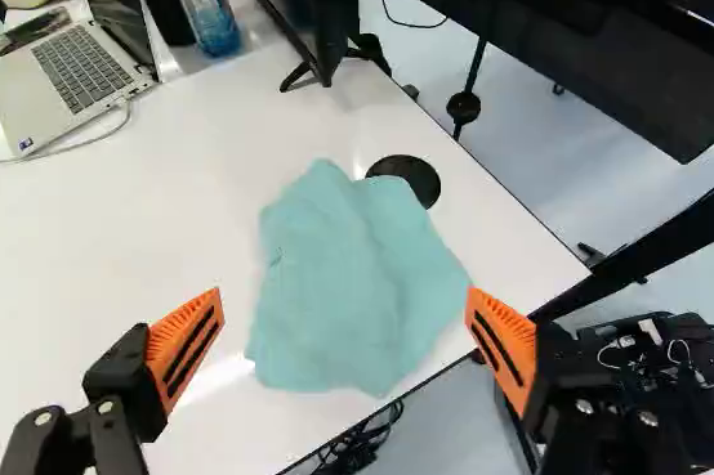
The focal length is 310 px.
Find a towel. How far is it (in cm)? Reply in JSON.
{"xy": [362, 286], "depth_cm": 26.0}
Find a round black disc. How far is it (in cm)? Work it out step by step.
Position in the image: (423, 178)
Edge pixels: (379, 160), (439, 191)
Apparent span = √((439 − 379)² + (191 − 160)²) = 68 px
Real span ≈ 8.2 cm
Distance = focal length × real span ÷ apparent span = 310 × 8.2 ÷ 68 = 37.4 cm
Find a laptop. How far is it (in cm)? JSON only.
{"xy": [85, 68], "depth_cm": 52.8}
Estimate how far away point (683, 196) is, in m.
1.18
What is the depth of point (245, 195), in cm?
37.0
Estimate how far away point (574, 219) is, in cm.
116.2
